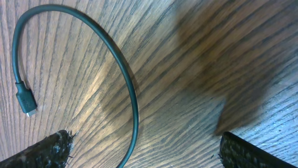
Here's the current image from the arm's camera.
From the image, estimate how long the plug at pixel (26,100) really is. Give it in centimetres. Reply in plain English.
Roughly 3.3 centimeters.

